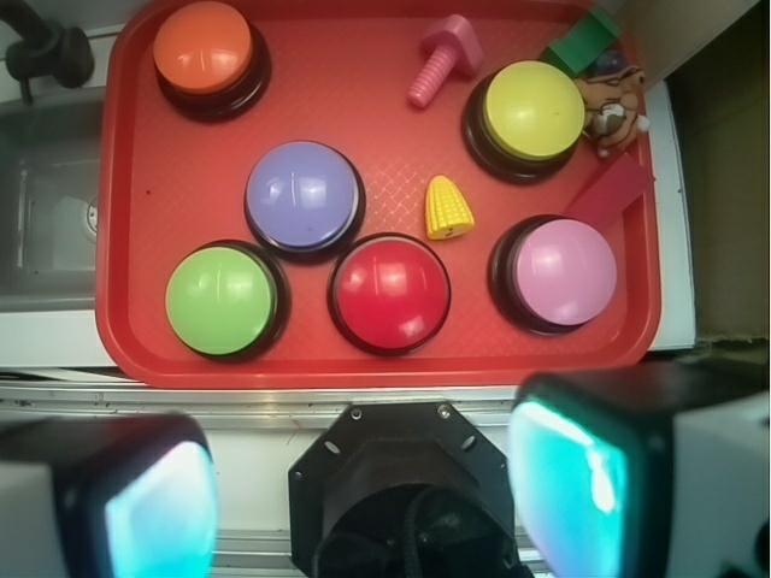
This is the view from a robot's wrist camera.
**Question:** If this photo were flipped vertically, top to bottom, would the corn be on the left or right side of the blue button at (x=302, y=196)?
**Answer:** Right

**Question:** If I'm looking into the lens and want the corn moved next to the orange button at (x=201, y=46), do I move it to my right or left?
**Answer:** Right

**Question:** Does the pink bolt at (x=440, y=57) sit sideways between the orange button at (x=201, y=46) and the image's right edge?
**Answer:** Yes

